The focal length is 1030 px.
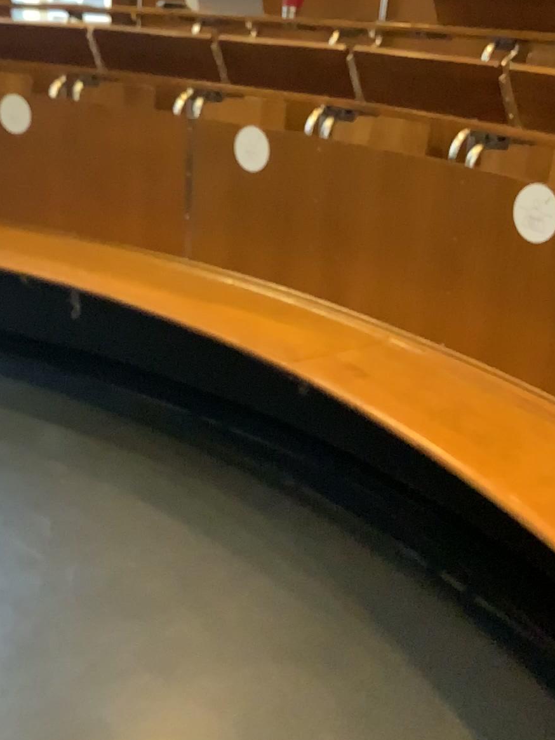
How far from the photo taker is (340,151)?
297 centimetres

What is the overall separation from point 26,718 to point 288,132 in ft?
6.08

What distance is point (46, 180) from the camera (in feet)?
12.3

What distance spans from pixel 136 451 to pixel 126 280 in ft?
1.87

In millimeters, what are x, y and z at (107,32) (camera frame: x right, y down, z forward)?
(-602, -1199, 3558)

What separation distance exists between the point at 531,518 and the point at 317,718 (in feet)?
2.01

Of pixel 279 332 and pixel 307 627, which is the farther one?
pixel 279 332

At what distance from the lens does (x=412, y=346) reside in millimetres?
2853

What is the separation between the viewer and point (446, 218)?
2.72 metres

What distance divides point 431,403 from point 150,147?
1.50 m

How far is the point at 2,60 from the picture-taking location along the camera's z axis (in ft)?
12.8

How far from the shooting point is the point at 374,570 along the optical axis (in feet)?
8.83

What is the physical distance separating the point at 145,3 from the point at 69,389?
1.75 metres

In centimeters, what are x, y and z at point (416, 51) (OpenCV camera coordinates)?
(40, -91, 292)

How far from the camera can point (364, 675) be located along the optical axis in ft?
7.58

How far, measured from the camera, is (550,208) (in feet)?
7.89

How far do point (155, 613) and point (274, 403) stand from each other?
45.3 inches

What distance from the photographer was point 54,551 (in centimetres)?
269

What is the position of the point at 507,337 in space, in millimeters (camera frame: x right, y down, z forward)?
(578, -84, 2627)
